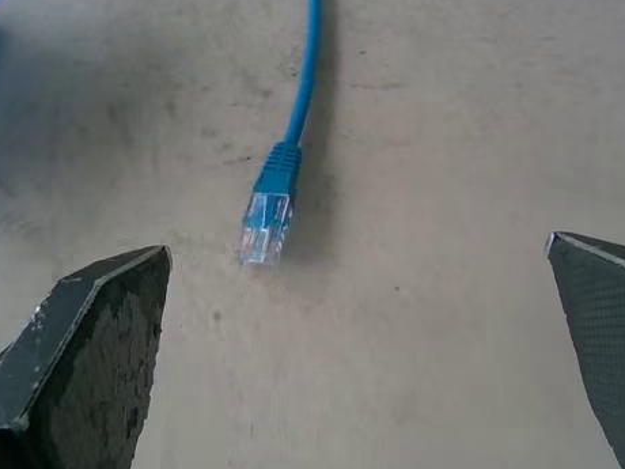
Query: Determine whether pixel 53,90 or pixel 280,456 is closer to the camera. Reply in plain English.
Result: Pixel 280,456, it seems.
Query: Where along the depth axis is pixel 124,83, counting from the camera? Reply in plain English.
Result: Pixel 124,83 sits about 0.189 m away.
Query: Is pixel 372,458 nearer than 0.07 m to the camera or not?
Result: no
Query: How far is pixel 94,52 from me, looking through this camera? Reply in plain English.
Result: 0.197 m or so.
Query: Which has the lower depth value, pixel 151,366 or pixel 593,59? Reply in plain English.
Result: Looks like pixel 151,366.
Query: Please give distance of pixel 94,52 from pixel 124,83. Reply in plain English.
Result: Around 0.021 m, point to point.
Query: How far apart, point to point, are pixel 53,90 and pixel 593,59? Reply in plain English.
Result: 0.190 m or so.
